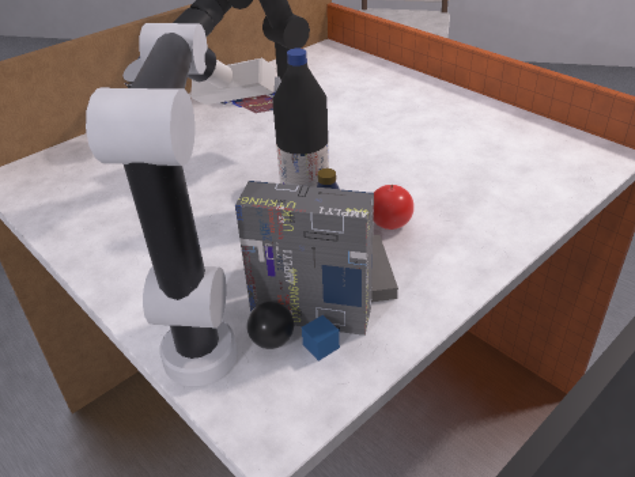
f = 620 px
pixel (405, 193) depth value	42 inches
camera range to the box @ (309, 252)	32 inches
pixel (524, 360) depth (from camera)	71 inches
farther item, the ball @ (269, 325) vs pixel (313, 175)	Pixel (313, 175)
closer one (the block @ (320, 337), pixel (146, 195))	Pixel (146, 195)
